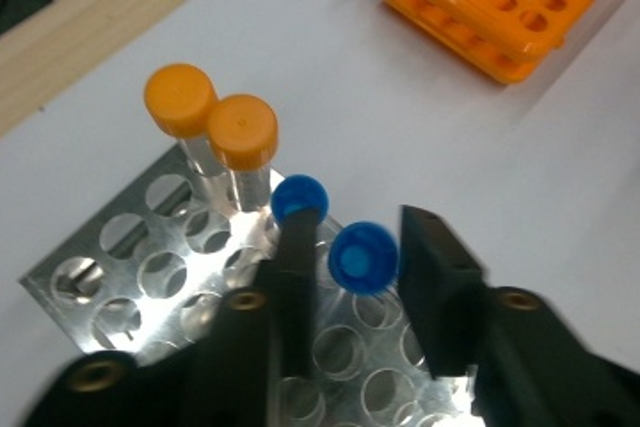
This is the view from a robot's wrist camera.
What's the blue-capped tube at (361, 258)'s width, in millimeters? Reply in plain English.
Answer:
Edge to edge, the blue-capped tube at (361, 258) spans 15 mm.
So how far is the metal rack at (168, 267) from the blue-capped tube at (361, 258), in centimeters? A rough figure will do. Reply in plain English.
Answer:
The real-world distance between the metal rack at (168, 267) and the blue-capped tube at (361, 258) is approximately 10 cm.
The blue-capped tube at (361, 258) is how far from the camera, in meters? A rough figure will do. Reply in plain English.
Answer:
The estimated depth of the blue-capped tube at (361, 258) from the camera is 0.08 m.
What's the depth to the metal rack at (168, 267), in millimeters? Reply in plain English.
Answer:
Looking through the camera, the metal rack at (168, 267) is about 150 mm away.
